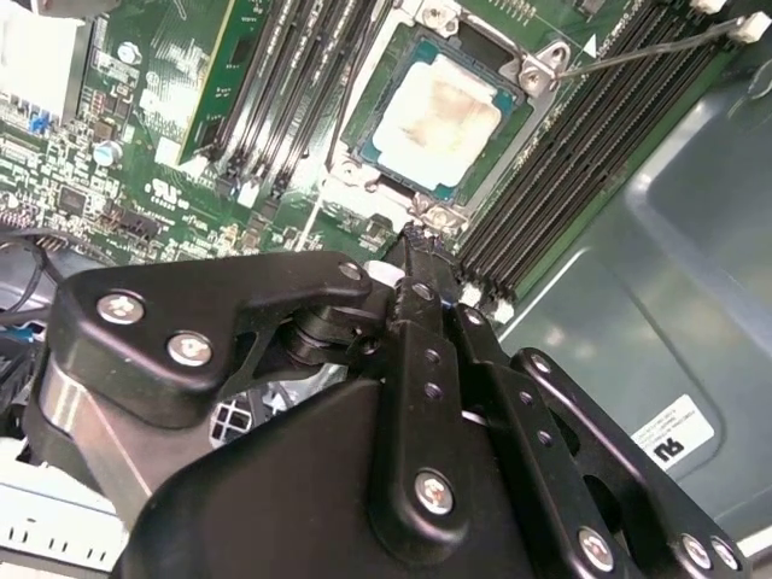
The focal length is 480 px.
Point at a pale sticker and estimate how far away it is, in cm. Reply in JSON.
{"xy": [679, 428], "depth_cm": 15.0}
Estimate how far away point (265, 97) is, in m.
0.195
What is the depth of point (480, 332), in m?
0.123
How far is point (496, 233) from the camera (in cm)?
23.2
